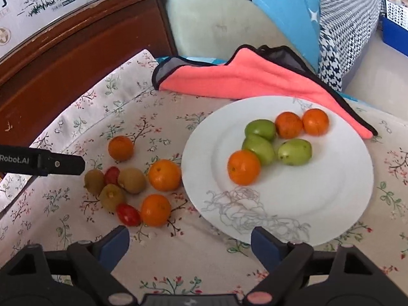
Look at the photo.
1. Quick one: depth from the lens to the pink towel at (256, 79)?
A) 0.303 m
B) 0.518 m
A
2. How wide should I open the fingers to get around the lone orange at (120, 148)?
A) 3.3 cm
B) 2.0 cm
A
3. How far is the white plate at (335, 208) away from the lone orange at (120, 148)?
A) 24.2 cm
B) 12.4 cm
A
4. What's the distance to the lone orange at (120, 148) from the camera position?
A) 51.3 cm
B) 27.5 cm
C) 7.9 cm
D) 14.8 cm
B
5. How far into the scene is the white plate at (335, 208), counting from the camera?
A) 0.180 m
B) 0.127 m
A
